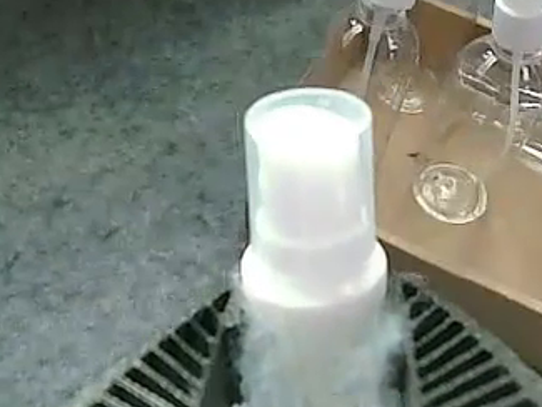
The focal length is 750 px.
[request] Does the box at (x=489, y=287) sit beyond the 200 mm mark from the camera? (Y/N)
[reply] Y
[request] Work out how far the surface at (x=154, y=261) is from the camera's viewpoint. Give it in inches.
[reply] The estimated depth of the surface at (x=154, y=261) from the camera is 13.1 in.
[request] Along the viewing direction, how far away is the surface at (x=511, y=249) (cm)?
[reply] Relative to the camera, the surface at (x=511, y=249) sits at a depth of 35.2 cm.
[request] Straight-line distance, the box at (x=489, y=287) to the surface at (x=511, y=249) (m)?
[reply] In the real scene, the box at (x=489, y=287) and the surface at (x=511, y=249) are separated by 0.065 m, point to point.
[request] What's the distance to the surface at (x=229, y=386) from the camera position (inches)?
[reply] The surface at (x=229, y=386) is at a depth of 4.7 in.
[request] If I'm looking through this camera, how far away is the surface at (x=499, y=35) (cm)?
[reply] From where the picture was taken, the surface at (x=499, y=35) is about 27.9 cm away.
